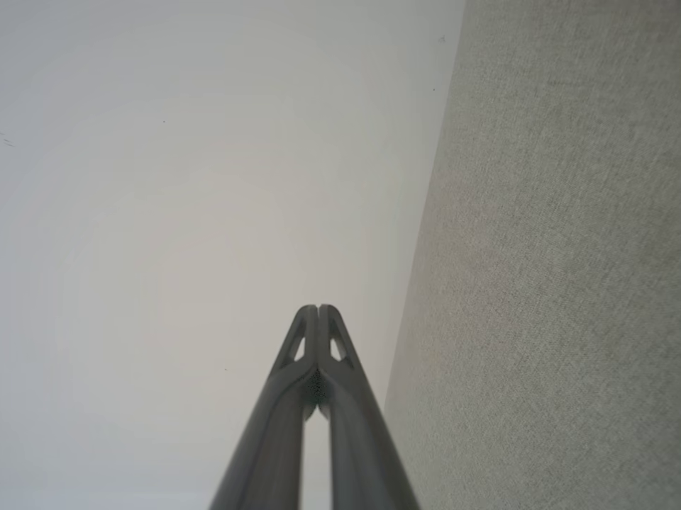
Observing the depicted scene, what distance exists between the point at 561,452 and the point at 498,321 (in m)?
0.079

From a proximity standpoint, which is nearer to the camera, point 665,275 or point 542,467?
point 665,275

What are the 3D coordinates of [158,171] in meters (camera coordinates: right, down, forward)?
(-0.250, -0.116, 0.472)

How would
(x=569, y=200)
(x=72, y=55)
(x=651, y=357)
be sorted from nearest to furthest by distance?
(x=651, y=357)
(x=569, y=200)
(x=72, y=55)

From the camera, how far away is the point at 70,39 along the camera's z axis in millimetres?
401

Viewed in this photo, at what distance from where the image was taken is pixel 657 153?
0.134 meters

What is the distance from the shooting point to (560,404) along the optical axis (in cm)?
16.8

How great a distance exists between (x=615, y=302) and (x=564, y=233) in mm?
39

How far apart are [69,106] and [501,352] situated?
0.550 m

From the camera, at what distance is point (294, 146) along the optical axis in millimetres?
496

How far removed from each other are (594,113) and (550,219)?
0.049 meters

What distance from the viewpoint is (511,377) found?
20.5 centimetres

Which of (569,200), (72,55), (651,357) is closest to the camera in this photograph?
(651,357)

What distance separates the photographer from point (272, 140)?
0.488m

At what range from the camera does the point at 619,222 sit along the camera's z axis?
14.6 cm

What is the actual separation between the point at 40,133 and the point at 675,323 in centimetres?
62.0

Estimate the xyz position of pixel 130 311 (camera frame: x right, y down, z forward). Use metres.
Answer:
(-0.342, 0.091, 0.540)

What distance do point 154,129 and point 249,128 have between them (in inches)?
4.87

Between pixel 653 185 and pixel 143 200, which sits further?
pixel 143 200

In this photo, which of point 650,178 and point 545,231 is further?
point 545,231

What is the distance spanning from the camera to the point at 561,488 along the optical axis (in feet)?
0.536

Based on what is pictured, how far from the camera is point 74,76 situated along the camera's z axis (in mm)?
417

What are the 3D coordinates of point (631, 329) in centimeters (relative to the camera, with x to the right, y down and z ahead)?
(11.2, 2.9, 13.6)
